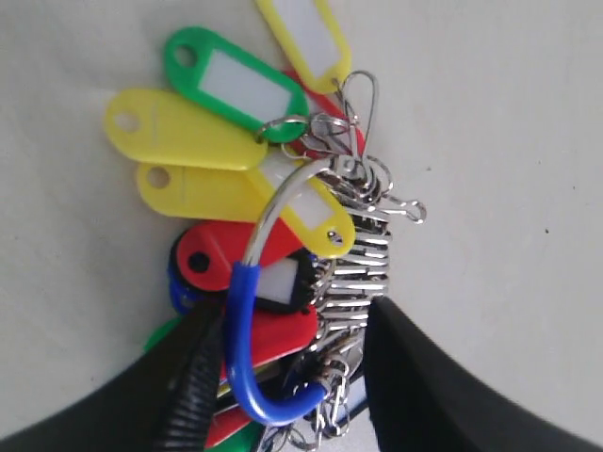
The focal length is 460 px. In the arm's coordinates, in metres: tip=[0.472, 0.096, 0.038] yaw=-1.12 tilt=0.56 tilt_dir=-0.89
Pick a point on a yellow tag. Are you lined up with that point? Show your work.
Yellow tag: pixel (154, 126)
Going straight down, the gripper lands at: (254, 294)
Offset right in the picture ≈ -0.025 m
Offset up in the picture ≈ 0.050 m
Picture right, in the arm's axes = (cos(yaw), sin(yaw)) = (cos(-1.12), sin(-1.12)) = (0.436, -0.900)
Picture up, in the arm's axes = (-sin(yaw), cos(yaw)) = (0.900, 0.436)
Move = offset right × picture right + offset up × picture up = -0.025 × (0.436, -0.900) + 0.050 × (0.900, 0.436) = (0.034, 0.044) m
Goal = tip + move = (0.472, 0.096) + (0.034, 0.044) = (0.506, 0.140) m
Distance to move = √(0.034² + 0.044²) = 0.056 m
Lined up (within 0.02 m)? 0.056 ≥ 0.02, so no
